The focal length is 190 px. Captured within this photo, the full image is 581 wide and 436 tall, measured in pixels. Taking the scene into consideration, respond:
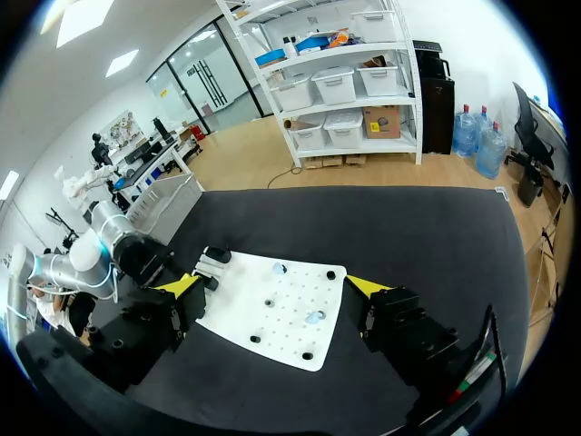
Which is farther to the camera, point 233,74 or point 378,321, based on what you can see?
point 233,74

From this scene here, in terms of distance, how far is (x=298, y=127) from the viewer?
1.54m

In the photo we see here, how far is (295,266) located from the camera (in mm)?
297

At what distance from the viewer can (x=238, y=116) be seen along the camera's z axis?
3.66m

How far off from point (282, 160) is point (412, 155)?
1355mm

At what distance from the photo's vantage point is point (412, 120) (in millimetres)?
1377

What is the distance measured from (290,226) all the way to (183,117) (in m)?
5.01

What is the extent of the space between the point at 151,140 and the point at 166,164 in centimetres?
87.0

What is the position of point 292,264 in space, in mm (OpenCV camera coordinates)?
(22, 85, 300)

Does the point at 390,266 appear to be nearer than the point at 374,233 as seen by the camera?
Yes

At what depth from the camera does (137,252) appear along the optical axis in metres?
0.27

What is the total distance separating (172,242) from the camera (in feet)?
1.60

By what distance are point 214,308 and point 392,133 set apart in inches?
67.25

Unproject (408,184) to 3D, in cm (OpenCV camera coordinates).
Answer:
(99.4, -20.8, 122.0)

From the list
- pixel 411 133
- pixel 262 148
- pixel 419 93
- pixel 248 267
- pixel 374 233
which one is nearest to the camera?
pixel 374 233

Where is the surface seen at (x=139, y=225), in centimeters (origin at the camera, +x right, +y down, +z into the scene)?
(-57.9, 5.7, 64.2)

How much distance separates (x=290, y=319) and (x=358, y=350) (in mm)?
106

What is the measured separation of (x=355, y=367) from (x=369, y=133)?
1670 mm

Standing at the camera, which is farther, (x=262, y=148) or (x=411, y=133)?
(x=262, y=148)

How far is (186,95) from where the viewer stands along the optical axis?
3.48m

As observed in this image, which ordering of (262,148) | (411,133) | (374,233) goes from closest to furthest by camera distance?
1. (374,233)
2. (411,133)
3. (262,148)

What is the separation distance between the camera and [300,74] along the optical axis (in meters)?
1.42

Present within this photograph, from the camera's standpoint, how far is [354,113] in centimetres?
139.4
